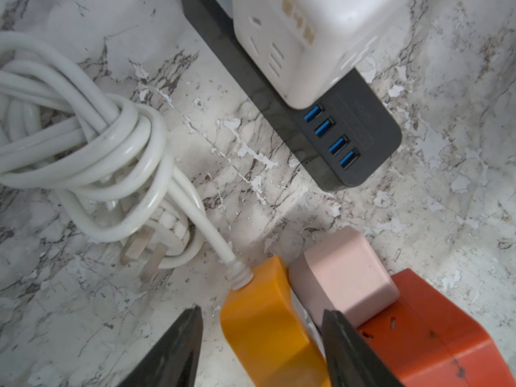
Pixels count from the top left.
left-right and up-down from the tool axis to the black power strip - Right 5 centimetres; up 6 centimetres
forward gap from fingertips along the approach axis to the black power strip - 7 centimetres
